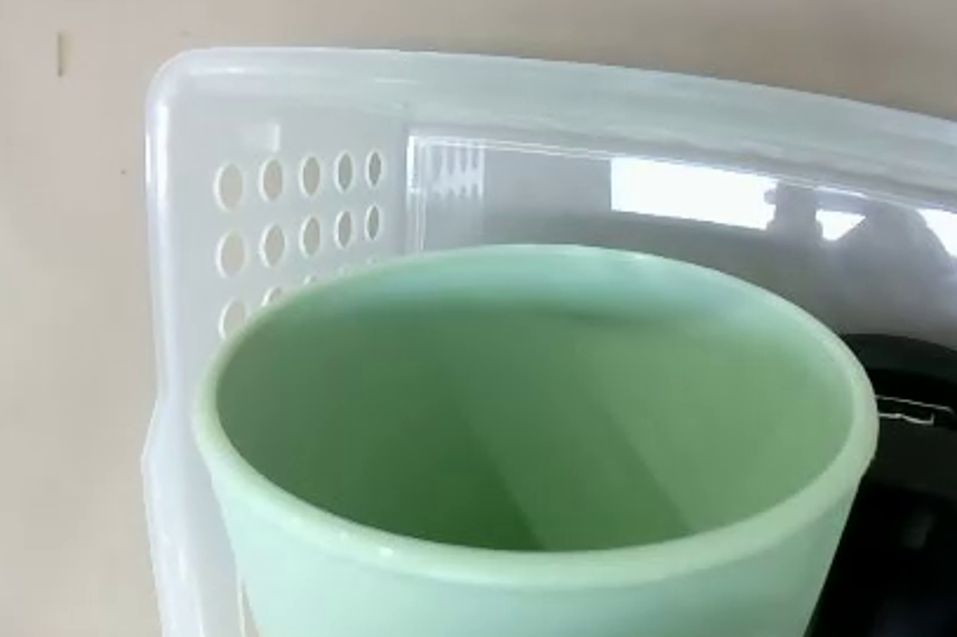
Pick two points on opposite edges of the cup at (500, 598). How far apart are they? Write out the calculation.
Real size ~ 6.0 cm
Opposite edges: (250, 598), (814, 598)
Apparent size = 814 - 250 = 564 px
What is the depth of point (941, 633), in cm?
12.2
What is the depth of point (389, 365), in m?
0.123
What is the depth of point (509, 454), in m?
0.136
